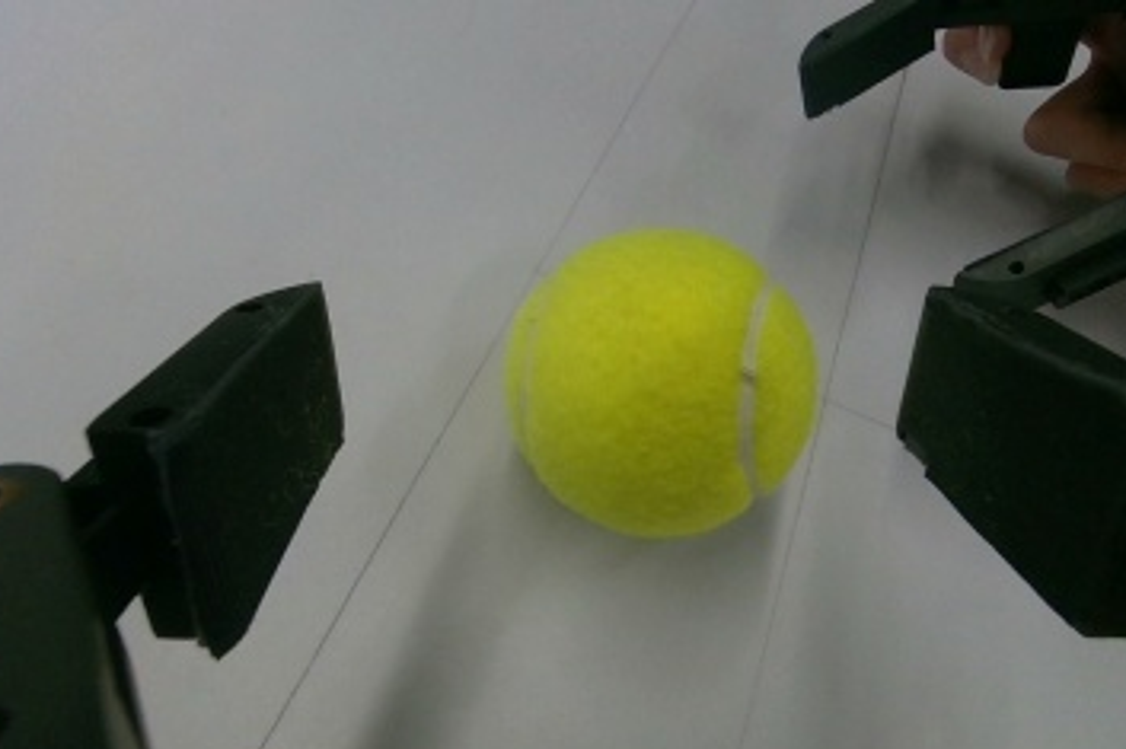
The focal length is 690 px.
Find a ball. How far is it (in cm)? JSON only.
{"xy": [661, 384], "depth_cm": 12.2}
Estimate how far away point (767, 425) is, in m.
0.128
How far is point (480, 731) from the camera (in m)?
0.144
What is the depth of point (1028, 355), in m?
0.077
